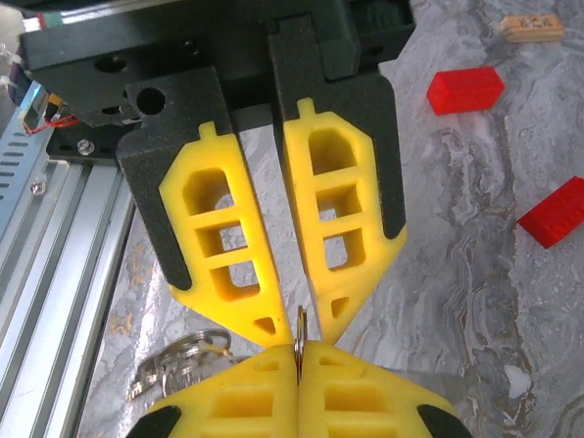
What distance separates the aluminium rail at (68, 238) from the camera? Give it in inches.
11.8 inches

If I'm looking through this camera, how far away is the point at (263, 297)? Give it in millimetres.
97 millimetres

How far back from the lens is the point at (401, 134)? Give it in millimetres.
361 millimetres

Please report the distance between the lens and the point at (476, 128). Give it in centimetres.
36.8 centimetres

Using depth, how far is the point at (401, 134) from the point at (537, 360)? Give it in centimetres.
21.5 centimetres

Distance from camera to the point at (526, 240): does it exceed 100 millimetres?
Yep

